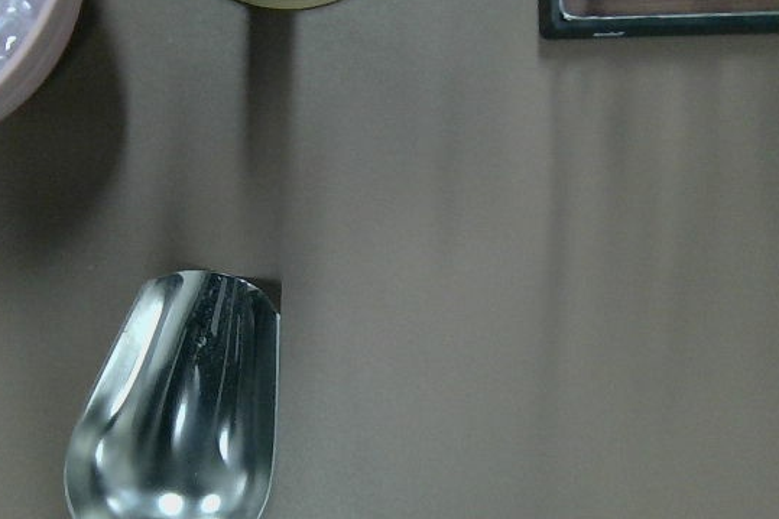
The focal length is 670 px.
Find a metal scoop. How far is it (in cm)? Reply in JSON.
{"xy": [168, 467], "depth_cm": 32.1}
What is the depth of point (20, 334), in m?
0.34
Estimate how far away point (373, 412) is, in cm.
36.0
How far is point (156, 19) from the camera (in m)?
0.34
